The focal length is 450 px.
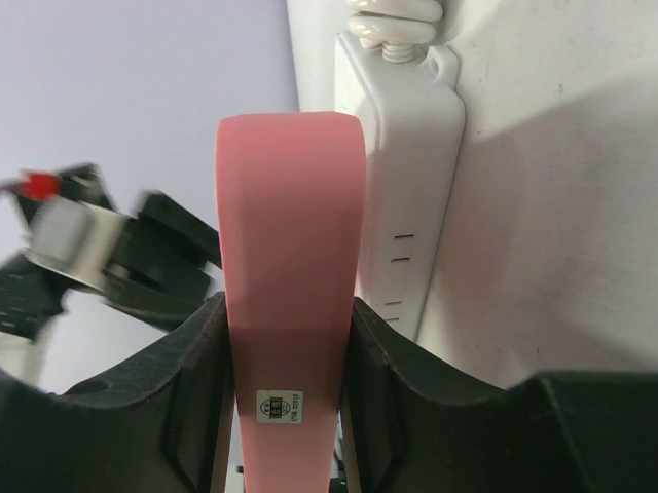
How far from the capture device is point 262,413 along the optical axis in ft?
0.430

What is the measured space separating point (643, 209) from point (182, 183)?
0.762 meters

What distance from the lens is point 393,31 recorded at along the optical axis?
15.0 centimetres

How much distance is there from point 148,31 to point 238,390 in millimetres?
781

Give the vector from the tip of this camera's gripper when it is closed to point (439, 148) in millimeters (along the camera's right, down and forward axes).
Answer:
(50, -50, 0)

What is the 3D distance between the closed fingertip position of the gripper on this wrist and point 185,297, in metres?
0.240

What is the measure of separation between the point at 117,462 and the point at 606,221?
0.095 meters

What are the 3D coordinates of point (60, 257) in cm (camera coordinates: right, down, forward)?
(-17.8, 0.7, 28.1)

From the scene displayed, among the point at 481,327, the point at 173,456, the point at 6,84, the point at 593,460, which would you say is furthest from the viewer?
the point at 6,84

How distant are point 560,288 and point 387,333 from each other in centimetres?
4.3

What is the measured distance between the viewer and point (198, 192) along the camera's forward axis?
775 millimetres

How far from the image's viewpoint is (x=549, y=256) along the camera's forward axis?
11.3cm

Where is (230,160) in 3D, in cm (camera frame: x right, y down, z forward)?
(-2.0, -1.8, 9.1)

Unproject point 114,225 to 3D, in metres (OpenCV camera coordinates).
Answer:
(-0.162, -0.016, 0.325)

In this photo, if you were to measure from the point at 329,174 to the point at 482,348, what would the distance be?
0.317ft

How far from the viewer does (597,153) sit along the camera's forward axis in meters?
0.093

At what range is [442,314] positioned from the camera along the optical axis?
0.191 m

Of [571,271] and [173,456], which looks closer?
[173,456]

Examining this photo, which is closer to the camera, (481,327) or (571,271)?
(571,271)

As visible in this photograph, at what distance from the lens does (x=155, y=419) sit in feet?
0.188

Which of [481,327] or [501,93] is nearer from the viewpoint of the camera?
[501,93]

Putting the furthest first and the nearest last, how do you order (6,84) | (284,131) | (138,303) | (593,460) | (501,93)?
1. (6,84)
2. (138,303)
3. (501,93)
4. (284,131)
5. (593,460)

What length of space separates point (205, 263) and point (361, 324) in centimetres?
29.7

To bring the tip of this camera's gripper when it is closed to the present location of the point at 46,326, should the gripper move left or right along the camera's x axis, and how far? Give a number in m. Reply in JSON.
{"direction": "left", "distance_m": 0.255}

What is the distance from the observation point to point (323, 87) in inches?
18.74

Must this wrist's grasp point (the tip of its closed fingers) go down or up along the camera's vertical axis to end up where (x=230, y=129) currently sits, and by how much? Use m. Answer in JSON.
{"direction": "up", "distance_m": 0.043}

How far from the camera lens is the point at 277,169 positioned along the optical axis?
0.304 feet
